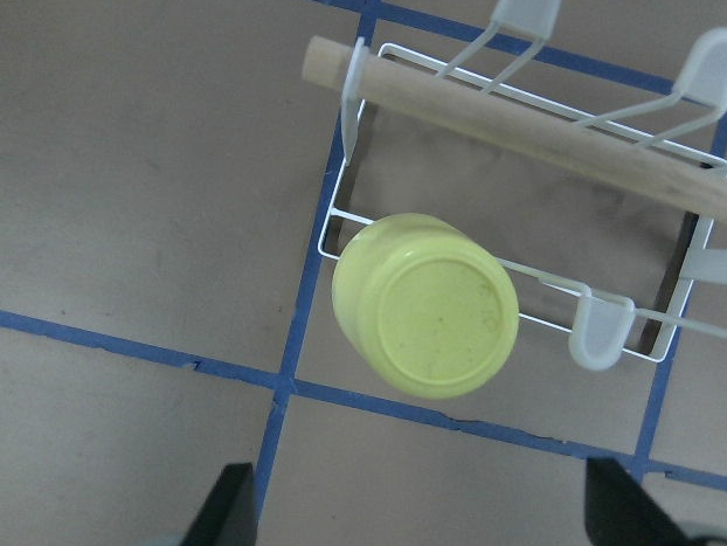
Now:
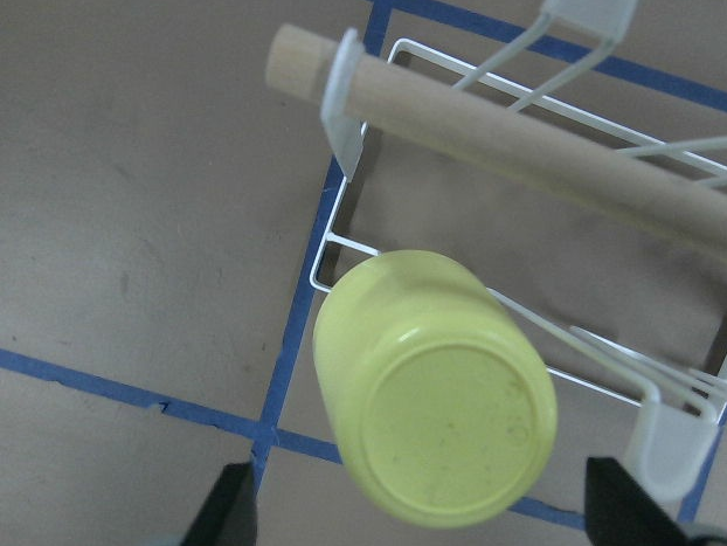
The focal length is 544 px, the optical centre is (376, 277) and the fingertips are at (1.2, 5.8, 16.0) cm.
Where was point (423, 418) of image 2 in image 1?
[421, 315]
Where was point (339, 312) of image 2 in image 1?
[351, 258]
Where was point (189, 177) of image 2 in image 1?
[211, 166]
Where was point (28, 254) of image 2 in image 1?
[74, 239]
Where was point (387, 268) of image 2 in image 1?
[387, 223]
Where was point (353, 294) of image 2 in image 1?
[363, 242]
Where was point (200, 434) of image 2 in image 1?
[228, 387]
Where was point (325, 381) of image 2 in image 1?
[343, 308]
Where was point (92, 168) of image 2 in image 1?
[126, 163]
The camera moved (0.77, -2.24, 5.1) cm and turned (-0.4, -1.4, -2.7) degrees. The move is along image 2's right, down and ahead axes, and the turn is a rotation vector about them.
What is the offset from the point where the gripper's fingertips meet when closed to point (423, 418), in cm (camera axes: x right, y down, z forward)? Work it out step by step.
In image 1: (421, 315)
Lens distortion: small
Without the rotation = (421, 315) rotated by (0.4, 1.4, 2.7) degrees = (433, 314)
Shift in y = 314 − 418 = -104 px
Pixels from centre = 314 − 277 = 37 px
Depth = (focal length × move down − pixels from centre × move ahead) ÷ shift = (544 × (-2.24) − 37 × 5.1) ÷ (-104) = (-1218.56 − 188.7) ÷ (-104) = -1407.26 ÷ (-104) = 13.5 cm
Right of the camera = (x − centre x) × depth ÷ focal length = (423 − 376) × 13.5 ÷ 544 = 1.2 cm
Down from the camera = (y − centre y) × depth ÷ focal length = (418 − 277) × 13.5 ÷ 544 = 3.5 cm
From the fingertips = (right, down, depth) − fingertips = (1.2, 3.5, 13.5) − (1.2, 5.8, 16.0) = (0.0, -2.3, -2.5) cm
Would the fingertips close on that exact spot? no
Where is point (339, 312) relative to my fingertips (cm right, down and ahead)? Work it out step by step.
In image 1: (351, 258)
Lens distortion: small
Without the rotation = (351, 258) rotated by (0.4, 1.4, 2.7) degrees = (365, 253)
Shift in y = 253 − 312 = -59 px
Pixels from centre = 253 − 277 = -24 px
Depth = (focal length × move down − pixels from centre × move ahead) ÷ shift = (544 × (-2.24) − (-24) × 5.1) ÷ (-59) = (-1218.56 − (-122.4)) ÷ (-59) = -1096.16 ÷ (-59) = 18.6 cm
Right of the camera = (x − centre x) × depth ÷ focal length = (339 − 376) × 18.6 ÷ 544 = -1.3 cm
Down from the camera = (y − centre y) × depth ÷ focal length = (312 − 277) × 18.6 ÷ 544 = 1.2 cm
From the fingertips = (right, down, depth) − fingertips = (-1.3, 1.2, 18.6) − (1.2, 5.8, 16.0) = (-2.5, -4.6, 2.6) cm
Would the fingertips close on that exact spot? no
